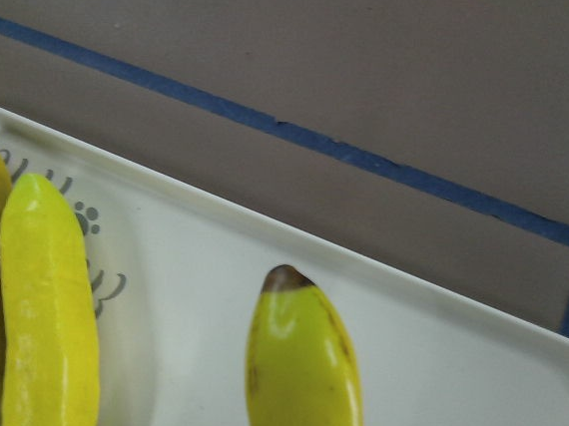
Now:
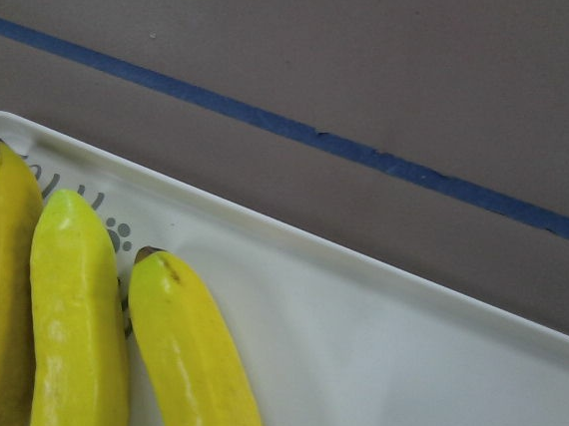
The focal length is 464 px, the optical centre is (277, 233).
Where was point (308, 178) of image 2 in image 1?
[269, 164]
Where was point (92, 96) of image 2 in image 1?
[60, 83]
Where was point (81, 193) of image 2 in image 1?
[49, 177]
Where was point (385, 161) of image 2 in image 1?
[342, 149]
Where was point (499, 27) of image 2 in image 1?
[450, 23]
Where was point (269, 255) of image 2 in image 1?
[231, 238]
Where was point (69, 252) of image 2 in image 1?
[37, 235]
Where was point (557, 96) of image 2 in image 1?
[501, 89]
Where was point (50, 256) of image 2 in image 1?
[18, 239]
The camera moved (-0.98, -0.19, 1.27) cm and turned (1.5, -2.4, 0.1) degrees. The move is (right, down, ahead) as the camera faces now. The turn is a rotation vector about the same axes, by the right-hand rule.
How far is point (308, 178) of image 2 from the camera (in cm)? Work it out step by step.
Match in image 1: (269, 164)
Lens distortion: small
Corrected for the turn = (269, 164) rotated by (-1.5, 2.4, -0.1) degrees = (288, 176)
Parallax in x = 288 - 308 = -20 px
Pixels from centre = 288 - 277 = 11 px
Depth = (focal length × move right - pixels from centre × move ahead) / parallax = (464 × (-0.98) - 11 × 1.27) / (-20) = (-454.72 - 13.97) / (-20) = -468.69 / (-20) = 23.4 cm
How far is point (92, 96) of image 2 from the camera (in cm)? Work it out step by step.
Match in image 1: (60, 83)
Lens distortion: small
Corrected for the turn = (60, 83) rotated by (-1.5, 2.4, -0.1) degrees = (85, 99)
Parallax in x = 85 - 92 = -7 px, too small to triangulate
Depth ≈ 25.7 cm
